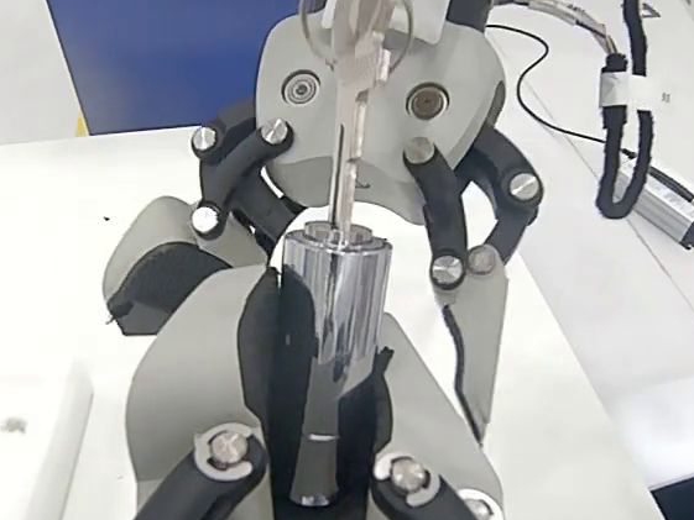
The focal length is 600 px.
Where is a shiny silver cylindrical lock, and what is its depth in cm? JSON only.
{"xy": [340, 267], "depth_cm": 10.9}
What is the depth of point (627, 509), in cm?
36.8
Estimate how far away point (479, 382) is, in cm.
16.9
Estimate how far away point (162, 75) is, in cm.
66.2
